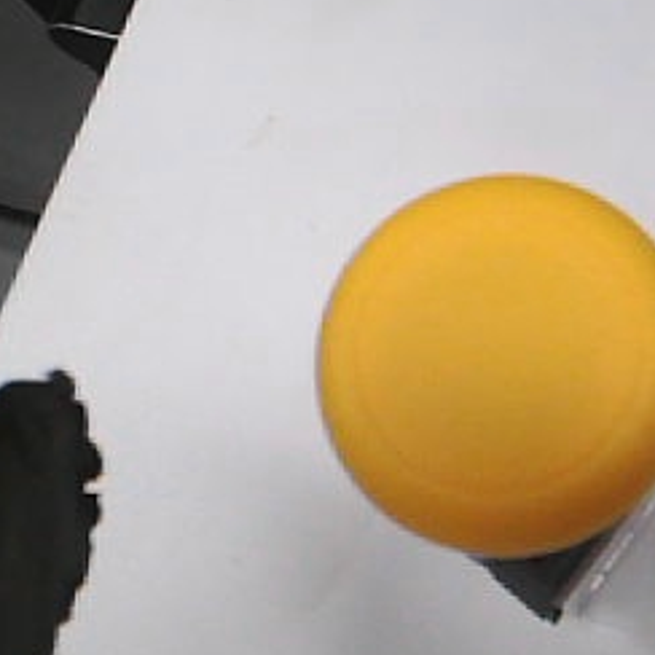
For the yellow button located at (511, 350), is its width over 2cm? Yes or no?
Yes
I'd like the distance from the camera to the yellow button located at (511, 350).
12.9cm
